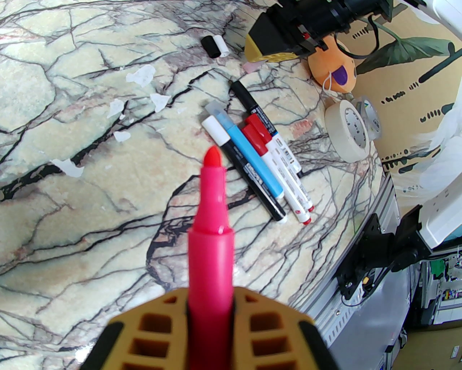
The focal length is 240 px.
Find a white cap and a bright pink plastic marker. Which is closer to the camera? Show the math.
White cap: at (212, 126), depth ≈ 24.3 cm
Bright pink plastic marker: at (210, 235), depth ≈ 7.0 cm
Compare the depths: 7.0 < 24.3
Closer: bright pink plastic marker
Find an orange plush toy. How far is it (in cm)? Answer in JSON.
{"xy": [332, 60], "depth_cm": 33.2}
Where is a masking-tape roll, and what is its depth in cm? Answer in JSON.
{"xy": [347, 131], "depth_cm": 34.9}
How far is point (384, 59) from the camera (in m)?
0.423
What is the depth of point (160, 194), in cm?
21.3
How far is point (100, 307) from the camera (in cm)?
16.2
